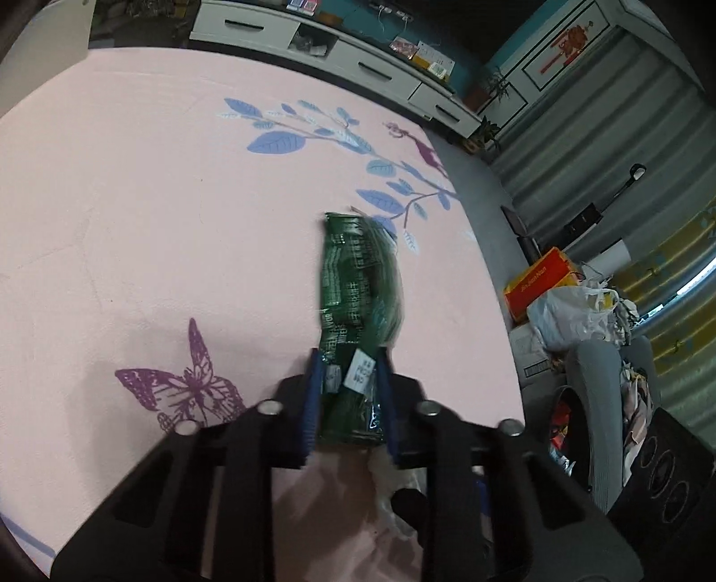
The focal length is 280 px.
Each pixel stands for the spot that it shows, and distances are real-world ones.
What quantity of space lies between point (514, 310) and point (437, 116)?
4.634ft

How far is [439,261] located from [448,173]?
152.5 cm

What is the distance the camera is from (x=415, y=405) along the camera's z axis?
0.079 m

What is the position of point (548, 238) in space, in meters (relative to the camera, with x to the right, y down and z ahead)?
(1.520, -0.383, 1.650)

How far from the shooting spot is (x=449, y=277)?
0.698 feet

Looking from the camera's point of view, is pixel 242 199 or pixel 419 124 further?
pixel 419 124

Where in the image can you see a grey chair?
(600, 403)

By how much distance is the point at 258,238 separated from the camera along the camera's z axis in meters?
0.143

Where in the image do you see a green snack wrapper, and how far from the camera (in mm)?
(358, 287), 137 mm

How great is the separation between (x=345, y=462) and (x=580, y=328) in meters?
1.001

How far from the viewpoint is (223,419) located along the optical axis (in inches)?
3.71

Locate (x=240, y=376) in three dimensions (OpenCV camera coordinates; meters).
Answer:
(-0.045, 0.037, 0.107)

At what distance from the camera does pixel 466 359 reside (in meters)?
0.180

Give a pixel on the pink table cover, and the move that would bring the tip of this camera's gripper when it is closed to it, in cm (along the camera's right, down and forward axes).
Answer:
(157, 202), offset (-10.5, -8.3, -1.1)

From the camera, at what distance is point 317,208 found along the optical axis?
175mm

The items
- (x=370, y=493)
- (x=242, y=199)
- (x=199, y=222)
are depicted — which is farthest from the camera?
(x=242, y=199)

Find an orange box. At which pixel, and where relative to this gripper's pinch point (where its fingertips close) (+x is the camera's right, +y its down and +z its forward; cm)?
[542,282], offset (81.8, -6.1, 81.5)

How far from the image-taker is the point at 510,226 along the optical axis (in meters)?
1.652

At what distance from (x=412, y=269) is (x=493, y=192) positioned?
2.076m

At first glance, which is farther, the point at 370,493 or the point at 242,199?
the point at 242,199

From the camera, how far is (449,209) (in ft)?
0.900
